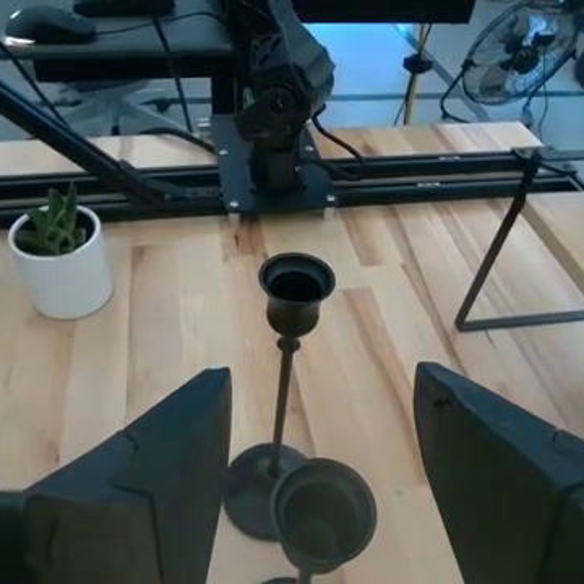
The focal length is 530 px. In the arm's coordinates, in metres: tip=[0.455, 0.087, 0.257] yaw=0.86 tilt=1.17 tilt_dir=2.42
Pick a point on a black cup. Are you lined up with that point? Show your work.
Black cup: pixel (297, 283)
Spot straight below the gripper: (303, 531)
Gap right in the image ≈ 0.000 m
Gap up in the image ≈ 0.110 m
Image right, in the arm's axes = (cos(yaw), sin(yaw)) = (cos(0.86), sin(0.86)) = (0.652, 0.758)
Image up, in the arm's axes = (-sin(yaw), cos(yaw)) = (-0.758, 0.652)
Move = gap right * image right + gap up * image up = 0.000 * (0.652, 0.758) + 0.110 * (-0.758, 0.652) = (-0.083, 0.072) m
Goal = tip + move = (0.455, 0.087) + (-0.083, 0.072) = (0.372, 0.159) m
Length of the move = sqrt((-0.083)^2 + 0.072^2) = 0.110 m
Lined up (within 0.02 m)? 0.110 >= 0.02, so no
